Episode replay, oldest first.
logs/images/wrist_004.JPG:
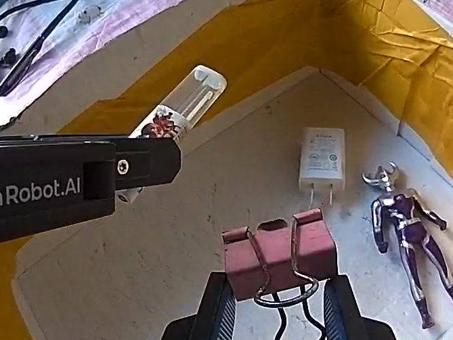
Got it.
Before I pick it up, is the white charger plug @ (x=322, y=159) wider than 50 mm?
no
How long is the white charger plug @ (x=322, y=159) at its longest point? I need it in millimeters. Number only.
46
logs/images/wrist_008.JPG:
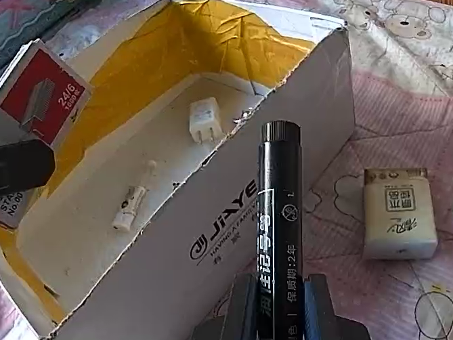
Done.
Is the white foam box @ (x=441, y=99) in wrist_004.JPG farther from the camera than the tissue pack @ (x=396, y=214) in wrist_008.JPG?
no
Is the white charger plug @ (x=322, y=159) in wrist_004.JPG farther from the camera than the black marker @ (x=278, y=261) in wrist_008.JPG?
yes
